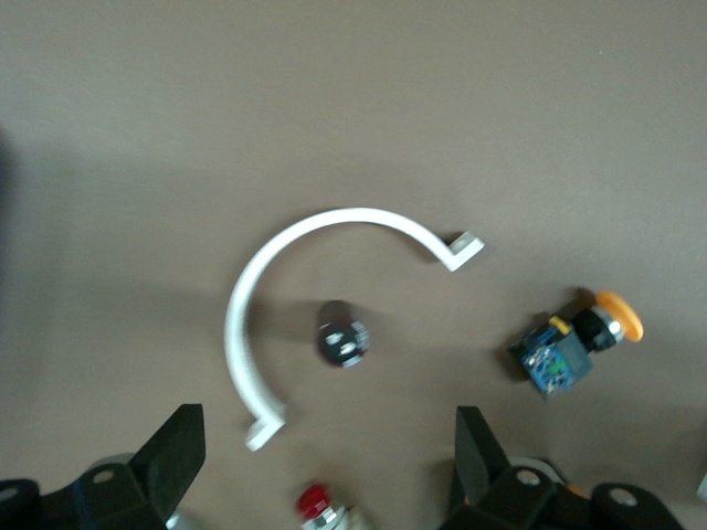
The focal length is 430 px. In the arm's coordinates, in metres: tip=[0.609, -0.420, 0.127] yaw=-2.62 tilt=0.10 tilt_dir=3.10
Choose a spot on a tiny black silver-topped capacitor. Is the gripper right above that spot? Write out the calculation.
Tiny black silver-topped capacitor: pixel (341, 332)
Going straight down, the gripper lands at: (326, 358)
Error right in the picture ≈ 0.009 m
Error up in the picture ≈ 0.013 m
Picture right, in the arm's axes = (cos(yaw), sin(yaw)) = (cos(-2.62), sin(-2.62)) = (-0.867, -0.498)
Picture up, in the arm's axes = (-sin(yaw), cos(yaw)) = (0.498, -0.867)
Move = error right × picture right + error up × picture up = 0.009 × (-0.867, -0.498) + 0.013 × (0.498, -0.867) = (-0.001, -0.016) m
Goal = tip + move = (0.609, -0.420) + (-0.001, -0.016) = (0.608, -0.436) m
Length of the move = √((-0.001)² + (-0.016)²) = 0.016 m
Lined up (within 0.02 m)? 0.016 < 0.02, so yes
